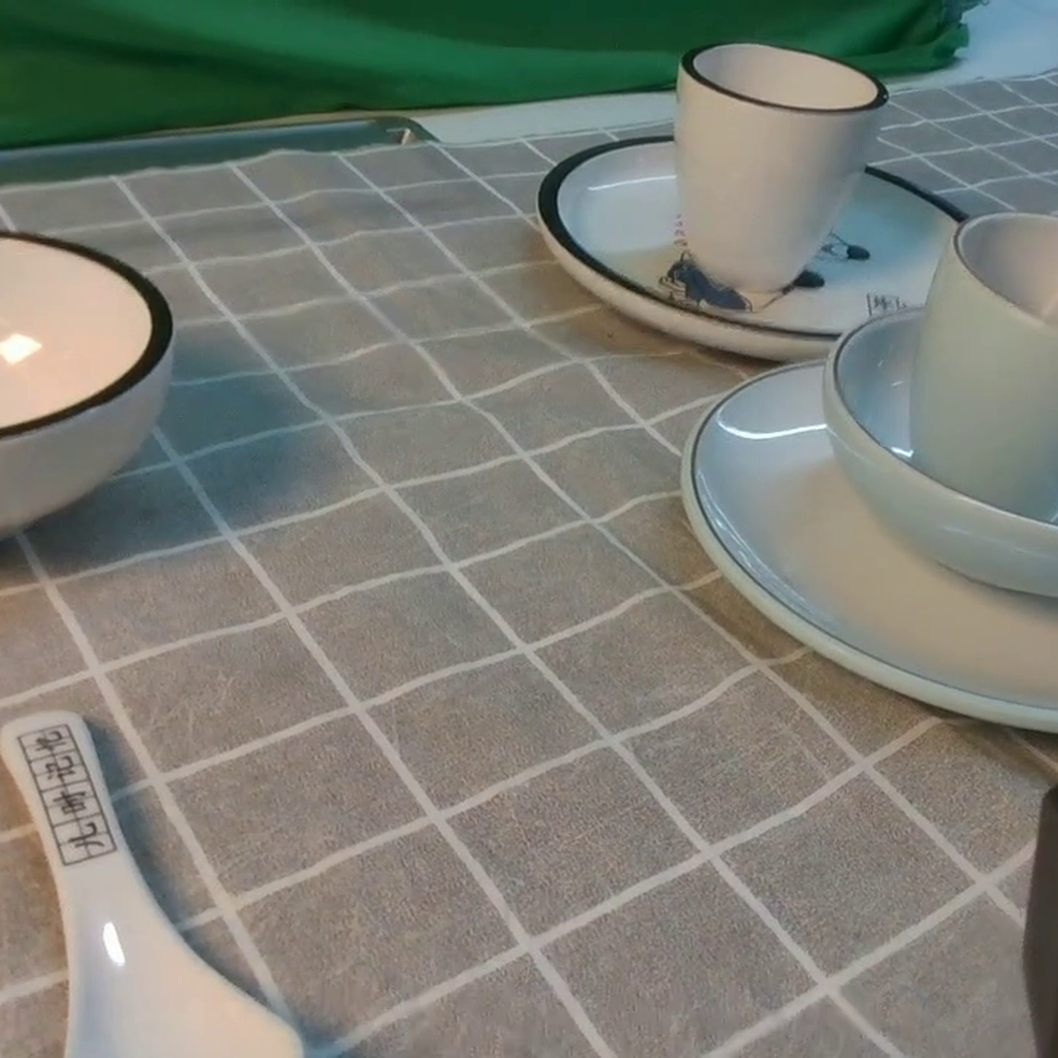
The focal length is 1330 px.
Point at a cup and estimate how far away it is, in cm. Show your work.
Pixel: (775, 108)
Edge pixels: (676, 139), (848, 196)
Size in the image = sqrt((848 - 676)^2 + (196 - 139)^2) = 181 px
Real size ≈ 6.8 cm
Distance from the camera = focal length * real size / size in the image = 1330 * 6.8 / 181 = 50.0 cm
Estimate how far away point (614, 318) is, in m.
0.50
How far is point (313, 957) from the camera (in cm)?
26.6
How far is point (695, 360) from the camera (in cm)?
48.1
